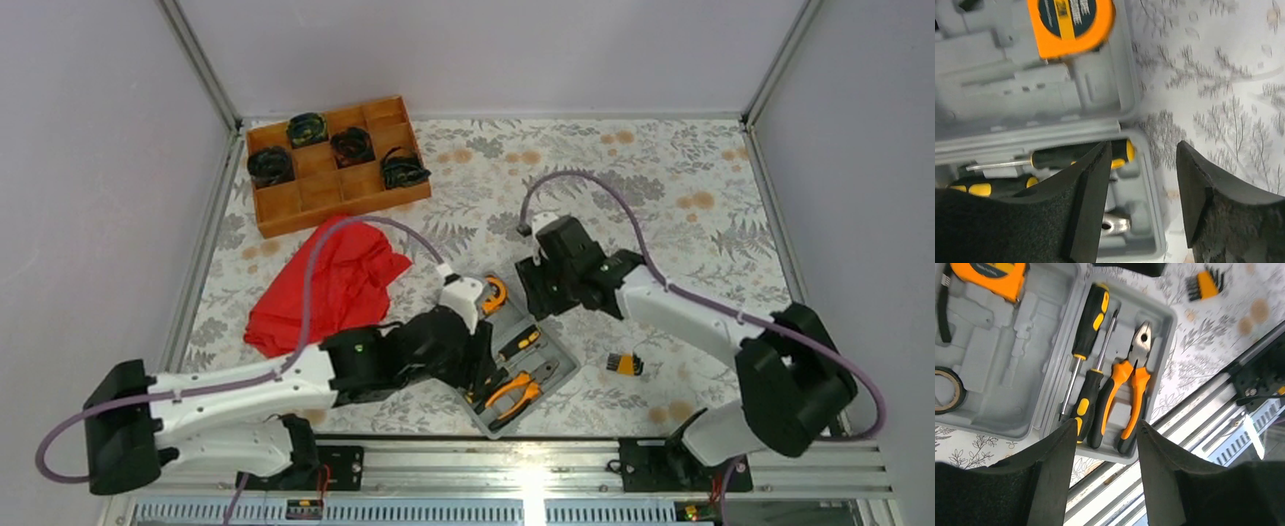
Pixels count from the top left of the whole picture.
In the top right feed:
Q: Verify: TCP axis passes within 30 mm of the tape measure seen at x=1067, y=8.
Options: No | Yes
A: No
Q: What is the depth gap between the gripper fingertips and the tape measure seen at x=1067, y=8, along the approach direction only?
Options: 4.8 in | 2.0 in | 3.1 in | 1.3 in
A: 3.1 in
